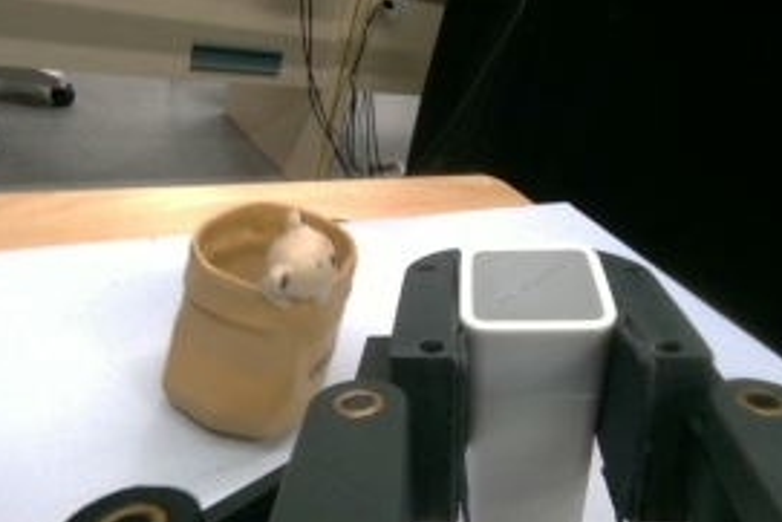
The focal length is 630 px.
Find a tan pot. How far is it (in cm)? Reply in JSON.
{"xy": [258, 341], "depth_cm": 24.8}
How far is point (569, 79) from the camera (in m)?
1.501
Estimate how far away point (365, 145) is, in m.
1.880
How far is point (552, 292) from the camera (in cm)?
9.8
